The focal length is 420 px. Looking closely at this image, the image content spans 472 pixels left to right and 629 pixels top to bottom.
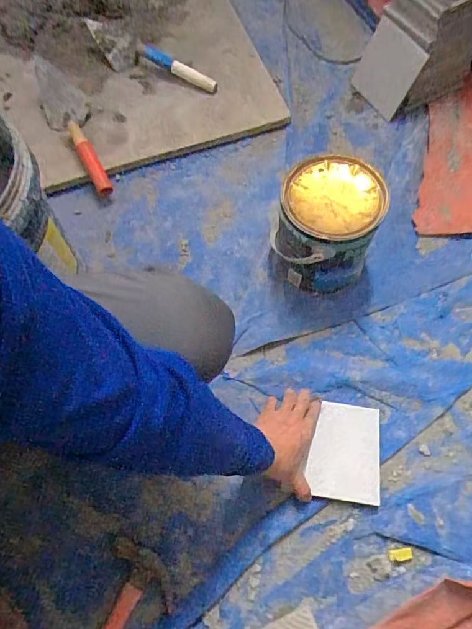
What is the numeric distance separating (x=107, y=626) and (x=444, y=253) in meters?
0.845

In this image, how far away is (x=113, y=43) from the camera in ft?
3.395

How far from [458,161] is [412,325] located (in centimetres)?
39.2

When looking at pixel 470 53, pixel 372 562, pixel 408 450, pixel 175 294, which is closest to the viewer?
pixel 372 562

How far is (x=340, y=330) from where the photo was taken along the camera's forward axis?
2.514 feet

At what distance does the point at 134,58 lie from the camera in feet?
3.368

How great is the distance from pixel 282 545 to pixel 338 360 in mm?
307

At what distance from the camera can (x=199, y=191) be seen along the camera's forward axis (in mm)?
920

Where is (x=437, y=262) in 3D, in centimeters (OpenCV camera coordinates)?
(39.3, -10.1, 82.8)

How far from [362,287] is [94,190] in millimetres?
601

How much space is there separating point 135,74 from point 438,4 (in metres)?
0.684

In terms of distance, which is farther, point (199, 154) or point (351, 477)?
point (199, 154)

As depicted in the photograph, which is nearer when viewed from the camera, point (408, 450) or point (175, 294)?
point (408, 450)

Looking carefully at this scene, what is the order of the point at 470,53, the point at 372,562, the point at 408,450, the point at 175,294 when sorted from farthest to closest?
the point at 470,53 → the point at 175,294 → the point at 408,450 → the point at 372,562

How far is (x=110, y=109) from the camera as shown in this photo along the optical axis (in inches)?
40.11

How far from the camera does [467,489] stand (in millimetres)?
651

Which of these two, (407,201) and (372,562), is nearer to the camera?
(372,562)

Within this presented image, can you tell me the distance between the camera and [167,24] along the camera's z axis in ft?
3.860

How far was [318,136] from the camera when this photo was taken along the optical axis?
98.4 centimetres

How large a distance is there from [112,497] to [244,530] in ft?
0.692

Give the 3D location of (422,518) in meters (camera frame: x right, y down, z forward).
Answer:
(0.278, 0.306, 0.636)

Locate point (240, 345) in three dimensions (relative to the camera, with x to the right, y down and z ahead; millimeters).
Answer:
(7, 57, 765)

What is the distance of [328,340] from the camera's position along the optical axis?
761mm
